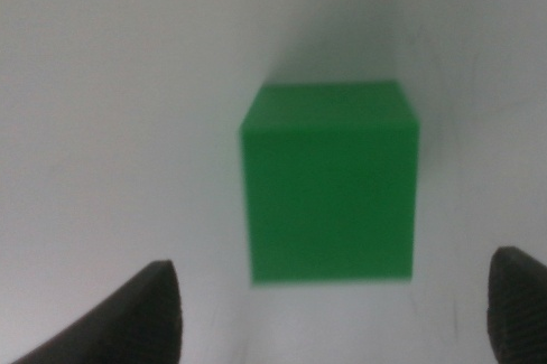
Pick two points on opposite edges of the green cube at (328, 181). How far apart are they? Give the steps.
Real span ≈ 5.1 cm
Edges: (245, 184), (416, 179)
Span in the image = √((416 − 245)² + (184 − 179)²) = 171 px
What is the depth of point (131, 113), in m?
0.18
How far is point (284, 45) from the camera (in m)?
0.17
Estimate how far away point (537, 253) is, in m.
0.20
